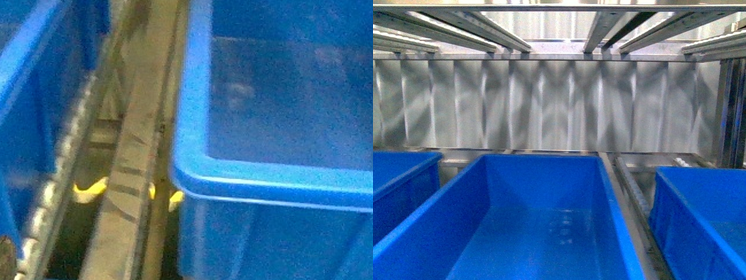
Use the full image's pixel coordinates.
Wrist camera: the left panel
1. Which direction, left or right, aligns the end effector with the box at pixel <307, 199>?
right
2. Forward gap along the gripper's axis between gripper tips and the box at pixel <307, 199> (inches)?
4.5 inches
